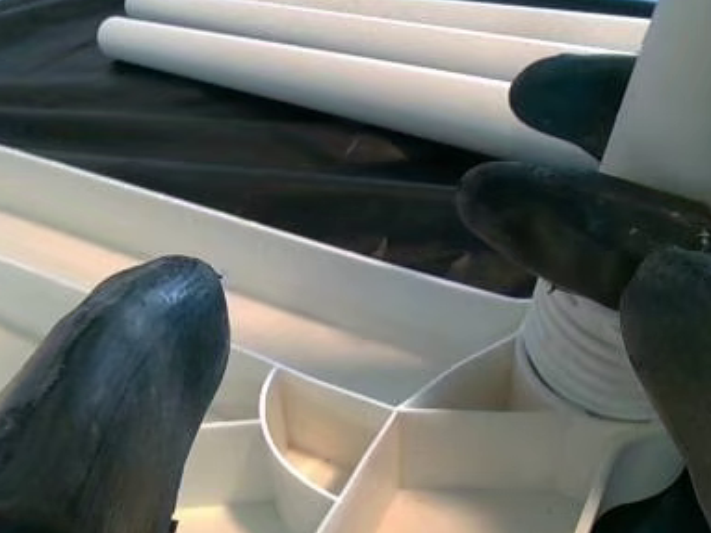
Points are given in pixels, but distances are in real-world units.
Input: What is the Euclidean distance between the spot at 667,392 and the spot at 375,138?
Output: around 10.7 in
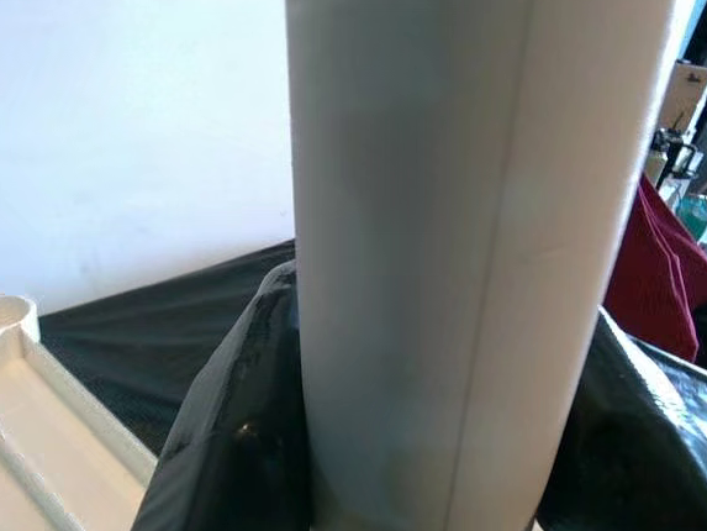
Input: What is the Euclidean distance between the spot at 132,211 and the spot at 110,106?
Output: around 4.8 in
